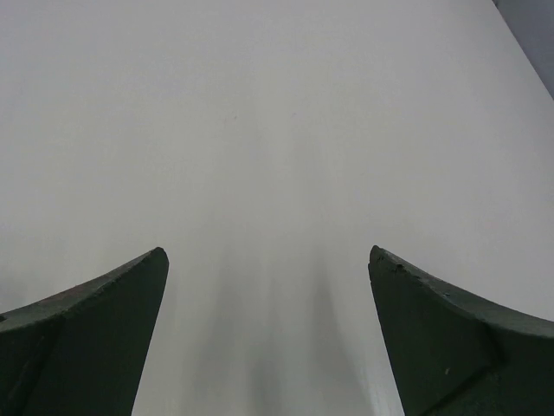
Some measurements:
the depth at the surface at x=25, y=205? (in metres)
roughly 0.253 metres

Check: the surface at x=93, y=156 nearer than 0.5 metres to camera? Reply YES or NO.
YES

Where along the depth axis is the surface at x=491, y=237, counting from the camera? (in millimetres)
roughly 237 millimetres

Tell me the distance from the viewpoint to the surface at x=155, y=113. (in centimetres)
roughly 29.9 centimetres

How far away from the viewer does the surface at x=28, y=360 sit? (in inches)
roughly 2.5 inches

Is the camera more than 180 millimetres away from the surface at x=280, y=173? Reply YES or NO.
YES

